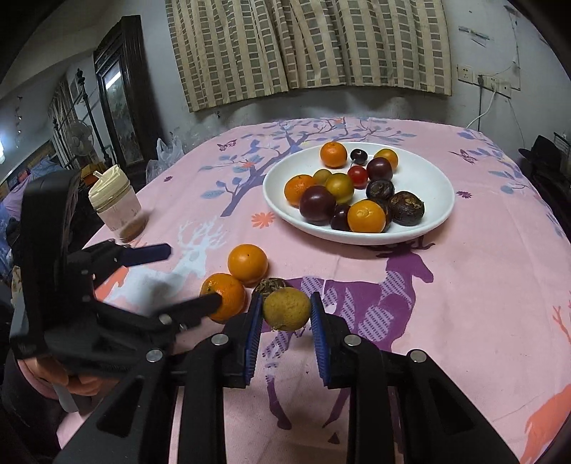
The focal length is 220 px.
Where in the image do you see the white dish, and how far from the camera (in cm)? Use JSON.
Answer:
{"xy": [427, 186], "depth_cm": 26.0}

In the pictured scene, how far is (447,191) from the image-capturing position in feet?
0.716

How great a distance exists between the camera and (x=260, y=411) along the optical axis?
121 mm

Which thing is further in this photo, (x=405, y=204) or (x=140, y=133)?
(x=140, y=133)

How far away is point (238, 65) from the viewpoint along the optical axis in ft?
2.858

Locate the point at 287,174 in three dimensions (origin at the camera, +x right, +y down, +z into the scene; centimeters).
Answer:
(0.1, -10.6, 32.8)

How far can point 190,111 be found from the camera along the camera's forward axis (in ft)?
3.620

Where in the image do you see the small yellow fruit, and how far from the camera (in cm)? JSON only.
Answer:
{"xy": [285, 309], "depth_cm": 10.6}

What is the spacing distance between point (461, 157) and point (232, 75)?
3.846 feet

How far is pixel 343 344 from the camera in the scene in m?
0.074

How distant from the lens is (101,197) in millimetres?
250

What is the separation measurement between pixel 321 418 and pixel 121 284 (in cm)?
28.7

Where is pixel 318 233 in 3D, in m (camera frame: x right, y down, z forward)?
(0.029, -0.009, 0.205)

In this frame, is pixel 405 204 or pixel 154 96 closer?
pixel 405 204

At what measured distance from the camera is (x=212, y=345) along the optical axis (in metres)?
0.072

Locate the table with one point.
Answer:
[481,285]

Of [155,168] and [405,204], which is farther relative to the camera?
[155,168]

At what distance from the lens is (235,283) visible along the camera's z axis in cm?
18.3

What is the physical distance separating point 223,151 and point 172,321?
514 millimetres

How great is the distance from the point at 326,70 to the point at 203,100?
0.733 meters
